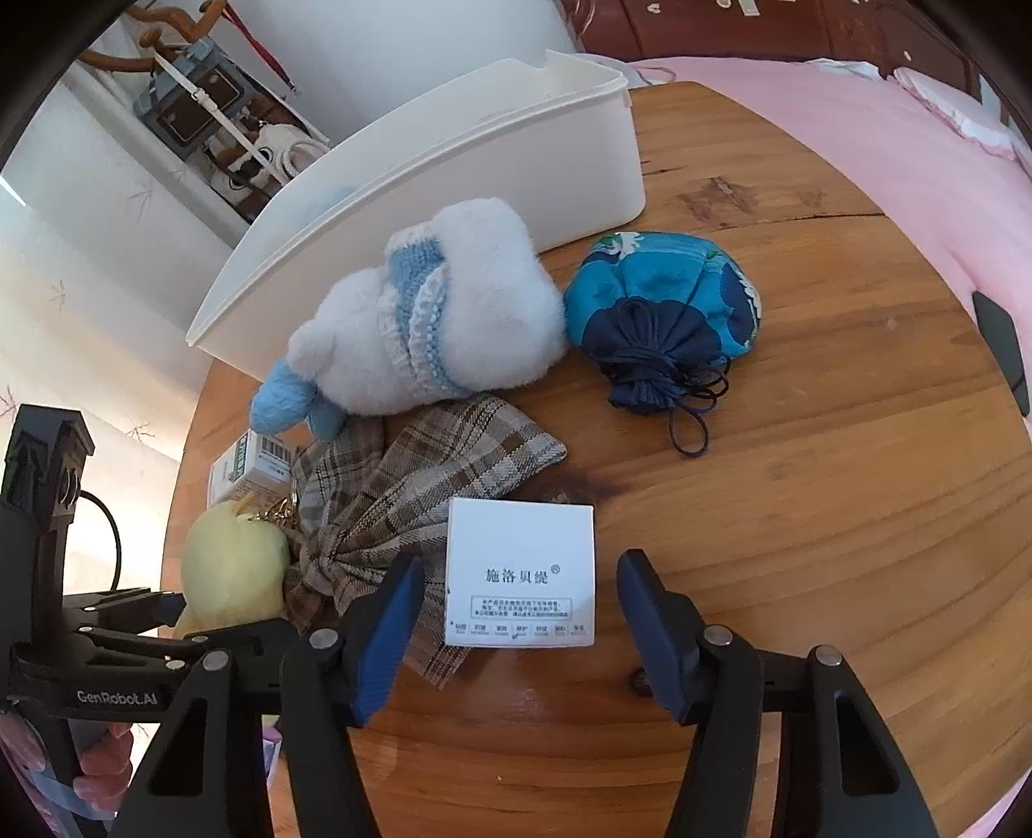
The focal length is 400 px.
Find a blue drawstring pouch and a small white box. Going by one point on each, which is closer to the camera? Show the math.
Blue drawstring pouch: at (665, 310), depth ≈ 12.3 cm
Small white box: at (521, 571), depth ≈ 9.9 cm
Comparison: 9.9 < 12.3
Closer: small white box
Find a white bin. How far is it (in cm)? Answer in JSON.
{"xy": [452, 168], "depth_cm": 14.2}
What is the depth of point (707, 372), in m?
0.124
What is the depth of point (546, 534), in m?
0.103
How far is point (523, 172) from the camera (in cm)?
15.1
